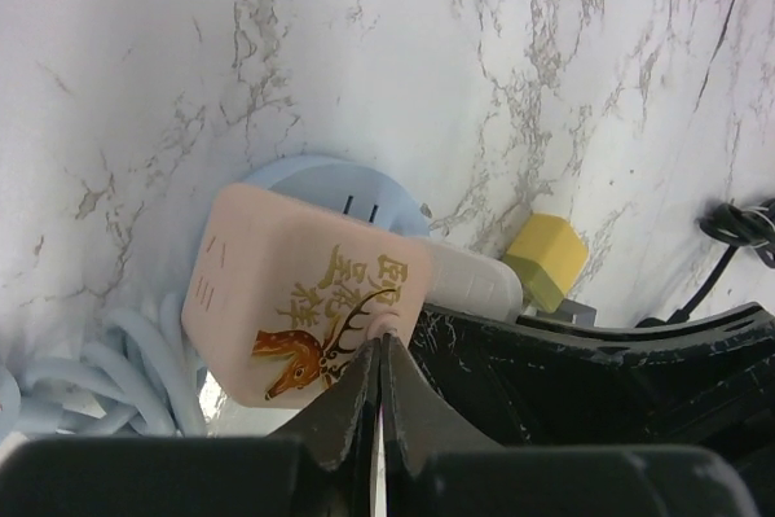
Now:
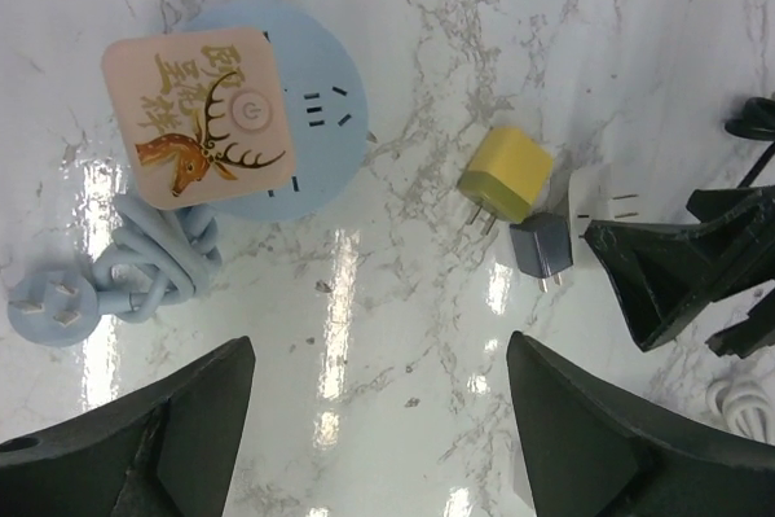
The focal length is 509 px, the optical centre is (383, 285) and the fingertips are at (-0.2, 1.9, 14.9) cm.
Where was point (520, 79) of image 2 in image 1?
[562, 165]
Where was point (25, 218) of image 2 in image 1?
[12, 282]
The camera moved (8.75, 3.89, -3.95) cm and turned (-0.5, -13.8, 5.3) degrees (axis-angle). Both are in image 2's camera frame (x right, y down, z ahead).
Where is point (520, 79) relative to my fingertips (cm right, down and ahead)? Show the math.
In image 1: (562, 165)
Lens distortion: small
With the camera's turn undone = (562, 165) rotated by (0.5, 13.8, -5.3) degrees = (702, 121)
Parallax in x = 702 - 520 = 182 px
Pixels from centre = 702 - 383 = 319 px
Depth = (focal length * move right - pixels from centre * move ahead) / parallax = (509 * 8.75 - 319 * (-3.95)) / 182 = (4453.75 - (-1260.05)) / 182 = 5713.8 / 182 = 31.4 cm
Right of the camera = (x - centre x) * depth / focal length = (520 - 383) * 31.4 / 509 = 8.5 cm
Down from the camera = (y - centre y) * depth / focal length = (79 - 285) * 31.4 / 509 = -12.7 cm
From the fingertips = (right, down, depth) - fingertips = (8.5, -12.7, 31.4) - (-0.2, 1.9, 14.9) = (8.7, -14.6, 16.5) cm
Would the fingertips close on that exact spot? no
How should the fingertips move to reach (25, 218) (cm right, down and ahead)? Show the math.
In image 1: (12, 282)
Lens distortion: small
With the camera's turn undone = (12, 282) rotated by (0.5, 13.8, -5.3) degrees = (175, 303)
Parallax in x = 175 - 25 = 150 px
Pixels from centre = 175 - 383 = -208 px
Depth = (focal length * move right - pixels from centre * move ahead) / parallax = (509 * 8.75 - (-208) * (-3.95)) / 150 = (4453.75 - 821.6) / 150 = 3632.15 / 150 = 24.2 cm
Right of the camera: about -17.3 cm
Down from the camera: about -3.2 cm
From the fingertips = (right, down, depth) - fingertips = (-17.3, -3.2, 24.2) - (-0.2, 1.9, 14.9) = (-17.1, -5.1, 9.3) cm
Would the fingertips close on that exact spot? no
